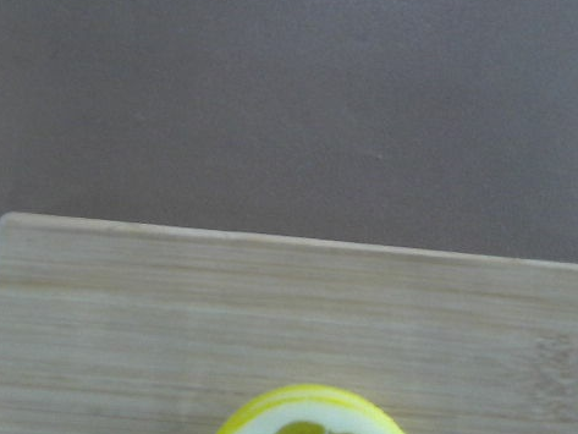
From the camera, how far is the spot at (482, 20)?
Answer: 7.3 inches.
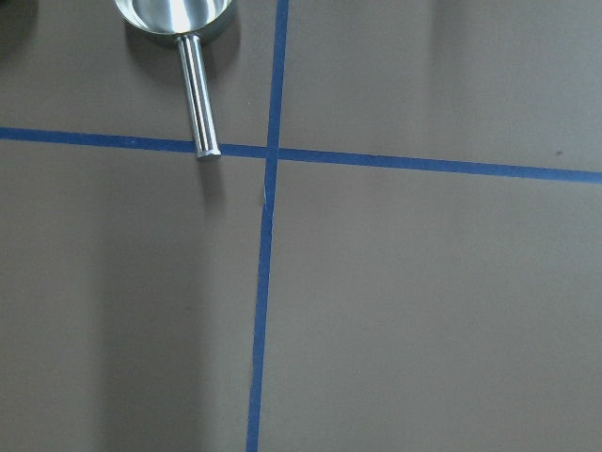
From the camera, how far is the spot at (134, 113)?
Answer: 14.5 inches.
